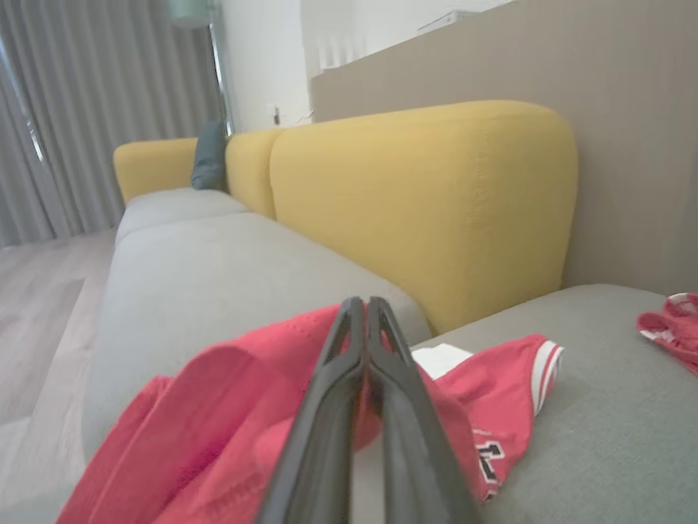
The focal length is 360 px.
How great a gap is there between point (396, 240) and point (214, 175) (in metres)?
1.775

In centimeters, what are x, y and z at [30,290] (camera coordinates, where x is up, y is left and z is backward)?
(-14.9, 165.6, -184.7)

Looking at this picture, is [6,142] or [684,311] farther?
[6,142]

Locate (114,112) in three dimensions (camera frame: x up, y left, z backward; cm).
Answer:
(124.5, 194.9, -302.4)

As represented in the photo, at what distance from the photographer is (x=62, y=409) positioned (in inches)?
37.78

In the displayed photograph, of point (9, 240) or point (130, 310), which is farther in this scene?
point (9, 240)

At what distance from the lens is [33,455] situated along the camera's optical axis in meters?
0.811

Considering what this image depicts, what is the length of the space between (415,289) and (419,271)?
4.4 centimetres

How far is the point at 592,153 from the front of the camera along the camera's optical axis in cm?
67.8

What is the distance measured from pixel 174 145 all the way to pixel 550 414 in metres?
2.727

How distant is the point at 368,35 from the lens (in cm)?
164.6

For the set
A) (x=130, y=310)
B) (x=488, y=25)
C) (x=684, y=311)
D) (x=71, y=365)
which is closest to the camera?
(x=684, y=311)

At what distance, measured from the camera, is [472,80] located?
89.9cm

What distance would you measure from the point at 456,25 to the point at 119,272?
1.079 meters

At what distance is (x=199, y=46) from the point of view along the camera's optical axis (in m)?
3.196

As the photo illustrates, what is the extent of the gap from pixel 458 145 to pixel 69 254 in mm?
2823

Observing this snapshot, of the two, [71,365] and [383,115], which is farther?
[71,365]

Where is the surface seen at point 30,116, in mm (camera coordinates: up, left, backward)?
(1120, 2438, -2751)

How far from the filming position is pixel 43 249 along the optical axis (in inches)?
105.32

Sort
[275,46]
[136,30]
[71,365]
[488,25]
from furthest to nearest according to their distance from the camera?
1. [136,30]
2. [275,46]
3. [71,365]
4. [488,25]

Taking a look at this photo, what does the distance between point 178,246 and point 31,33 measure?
9.711 ft

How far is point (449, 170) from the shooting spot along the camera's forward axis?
604mm

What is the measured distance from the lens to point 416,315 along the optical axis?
0.666 m
